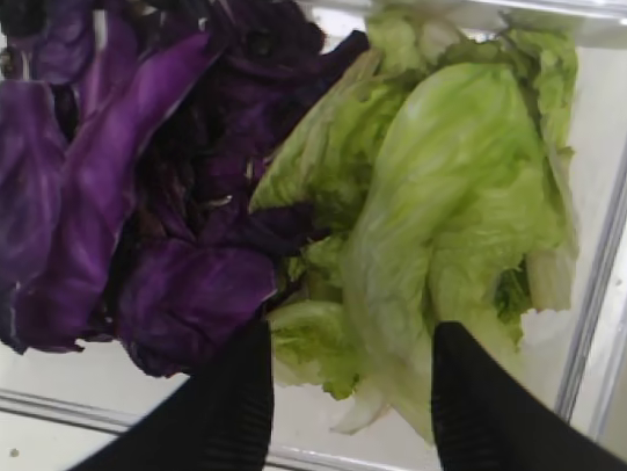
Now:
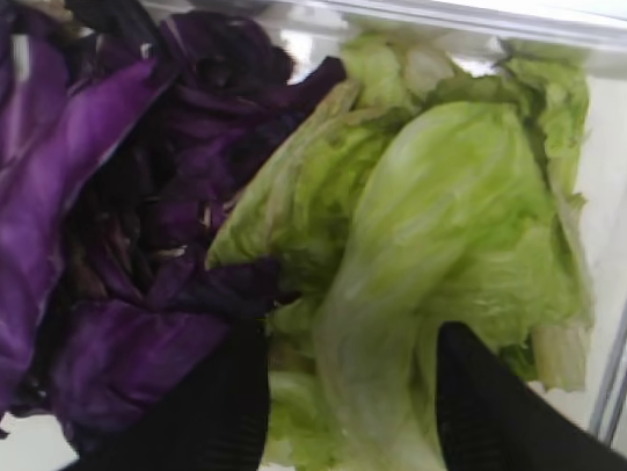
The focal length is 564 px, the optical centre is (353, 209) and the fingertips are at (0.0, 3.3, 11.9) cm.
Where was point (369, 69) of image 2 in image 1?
[389, 39]
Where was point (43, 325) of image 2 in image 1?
[116, 253]
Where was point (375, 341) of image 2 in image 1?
[393, 267]
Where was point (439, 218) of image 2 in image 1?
[447, 158]
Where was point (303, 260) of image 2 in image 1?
[333, 201]
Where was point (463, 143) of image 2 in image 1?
[467, 97]
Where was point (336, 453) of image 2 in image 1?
[360, 369]
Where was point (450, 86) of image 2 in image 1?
[457, 50]
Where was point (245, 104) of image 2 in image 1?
[284, 71]
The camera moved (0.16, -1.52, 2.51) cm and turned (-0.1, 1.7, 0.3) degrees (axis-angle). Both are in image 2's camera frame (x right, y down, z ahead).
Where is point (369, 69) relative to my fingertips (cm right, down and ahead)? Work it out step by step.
In image 1: (389, 39)
Lens distortion: small
With the camera's turn undone = (389, 39) rotated by (0.1, -1.7, -0.3) degrees = (371, 38)
Disparity in y = 38 - 69 = -31 px
Pixels from centre = 38 - 209 = -171 px
Depth = (focal length × move down - pixels from centre × move ahead) / disparity = (564 × (-1.52) - (-171) × 2.51) / (-31) = (-857.28 - (-429.21)) / (-31) = -428.07 / (-31) = 13.8 cm
Right of the camera = (x - centre x) × depth / focal length = (369 - 353) × 13.8 / 564 = 0.4 cm
Down from the camera = (y - centre y) × depth / focal length = (69 - 209) × 13.8 / 564 = -3.4 cm
Offset = (right, down, depth) - fingertips = (0.4, -3.4, 13.8) - (0.0, 3.3, 11.9) = (0.4, -6.7, 1.9) cm
Is that point where the fingertips would close? no
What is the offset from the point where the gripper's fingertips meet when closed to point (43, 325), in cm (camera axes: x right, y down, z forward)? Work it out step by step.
In image 1: (116, 253)
Lens distortion: small
With the camera's turn undone = (116, 253) rotated by (0.1, -1.7, -0.3) degrees = (96, 254)
Disparity in y = 254 - 325 = -71 px
Pixels from centre = 254 - 209 = 45 px
Depth = (focal length × move down - pixels from centre × move ahead) / disparity = (564 × (-1.52) - 45 × 2.51) / (-71) = (-857.28 - 112.95) / (-71) = -970.23 / (-71) = 13.7 cm
Right of the camera = (x - centre x) × depth / focal length = (43 - 353) × 13.7 / 564 = -7.5 cm
Down from the camera = (y - centre y) × depth / focal length = (325 - 209) × 13.7 / 564 = 2.8 cm
Offset = (right, down, depth) - fingertips = (-7.5, 2.8, 13.7) - (0.0, 3.3, 11.9) = (-7.5, -0.5, 1.8) cm
Is that point where the fingertips would close? no
